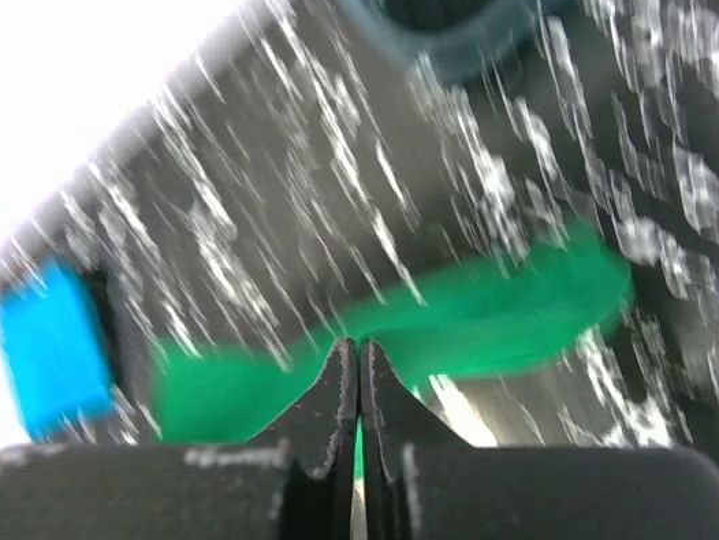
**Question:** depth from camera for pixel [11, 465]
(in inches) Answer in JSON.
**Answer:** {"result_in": 1.3}

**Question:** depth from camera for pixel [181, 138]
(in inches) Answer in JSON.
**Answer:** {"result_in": 29.4}

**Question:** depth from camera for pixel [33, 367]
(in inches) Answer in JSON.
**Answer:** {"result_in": 33.1}

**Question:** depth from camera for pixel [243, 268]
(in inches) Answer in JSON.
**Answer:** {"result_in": 26.5}

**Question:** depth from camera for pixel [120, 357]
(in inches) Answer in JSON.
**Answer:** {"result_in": 30.8}

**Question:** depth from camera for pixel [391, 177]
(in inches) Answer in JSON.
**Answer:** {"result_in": 22.7}

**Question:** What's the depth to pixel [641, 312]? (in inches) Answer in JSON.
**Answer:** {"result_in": 17.5}

